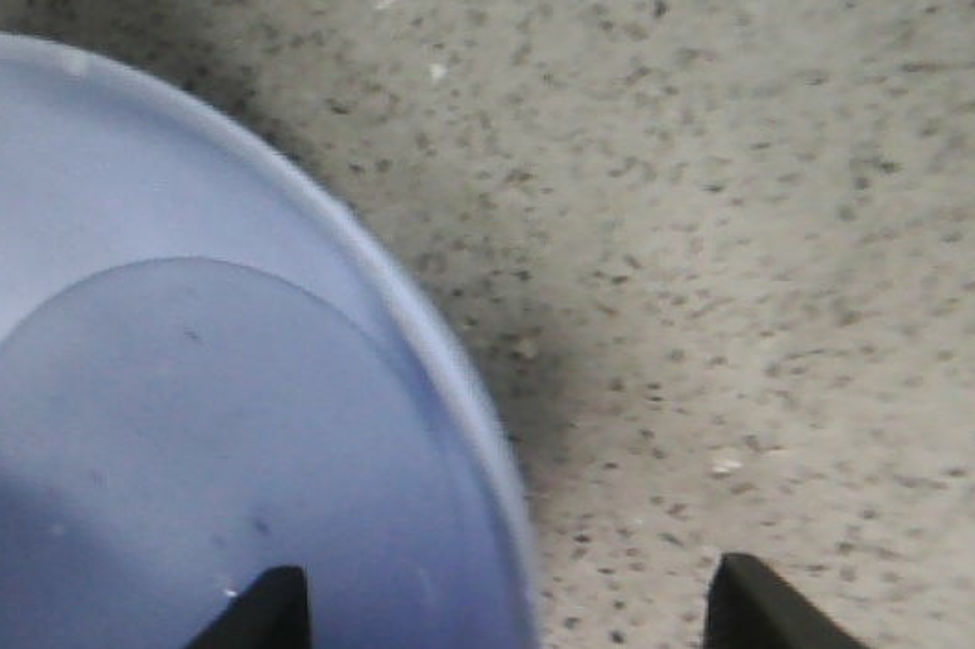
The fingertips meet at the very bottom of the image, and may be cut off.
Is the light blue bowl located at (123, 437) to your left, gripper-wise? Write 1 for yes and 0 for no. 1
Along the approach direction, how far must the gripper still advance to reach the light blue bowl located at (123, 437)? about 6.8 centimeters
